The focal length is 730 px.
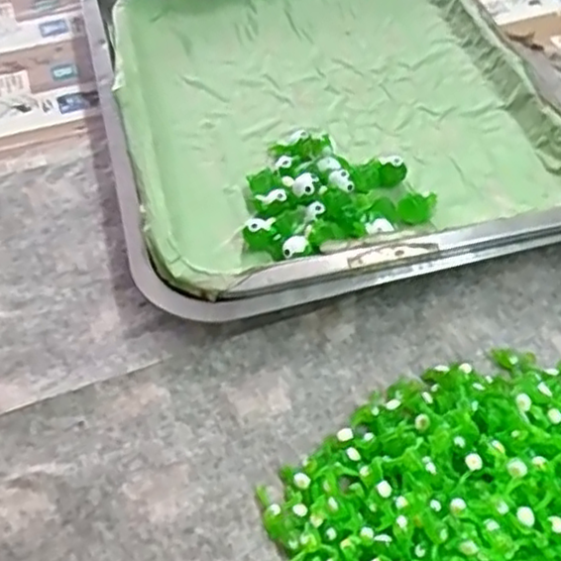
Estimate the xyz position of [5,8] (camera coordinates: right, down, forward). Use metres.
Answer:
(-0.212, -0.209, 0.553)

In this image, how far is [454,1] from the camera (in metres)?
0.495

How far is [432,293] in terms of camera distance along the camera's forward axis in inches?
14.68

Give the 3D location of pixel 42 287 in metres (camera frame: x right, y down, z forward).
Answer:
(-0.123, 0.004, 0.379)

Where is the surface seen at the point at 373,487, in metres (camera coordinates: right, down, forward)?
(0.037, 0.083, 0.296)

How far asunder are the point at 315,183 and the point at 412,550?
0.622 ft

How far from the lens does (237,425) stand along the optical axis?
329 millimetres

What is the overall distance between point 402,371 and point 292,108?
0.631ft

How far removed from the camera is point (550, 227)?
36.4cm

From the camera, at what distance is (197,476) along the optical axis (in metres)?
0.315

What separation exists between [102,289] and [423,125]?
0.703ft

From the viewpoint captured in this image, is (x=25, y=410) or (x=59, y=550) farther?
(x=25, y=410)

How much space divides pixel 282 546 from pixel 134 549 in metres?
0.059

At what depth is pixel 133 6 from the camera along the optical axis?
0.508 meters

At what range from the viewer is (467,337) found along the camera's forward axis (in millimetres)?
358

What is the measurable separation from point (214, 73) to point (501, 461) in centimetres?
31.4

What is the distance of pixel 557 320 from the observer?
0.364 m

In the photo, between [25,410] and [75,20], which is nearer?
[25,410]

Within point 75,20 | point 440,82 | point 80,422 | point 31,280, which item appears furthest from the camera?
point 75,20

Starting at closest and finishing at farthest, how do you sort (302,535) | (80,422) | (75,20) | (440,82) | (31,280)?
1. (302,535)
2. (80,422)
3. (31,280)
4. (440,82)
5. (75,20)

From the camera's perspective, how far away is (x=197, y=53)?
498 mm

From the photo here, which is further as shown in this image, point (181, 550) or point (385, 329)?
point (385, 329)

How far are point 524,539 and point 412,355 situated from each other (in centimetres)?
10.5
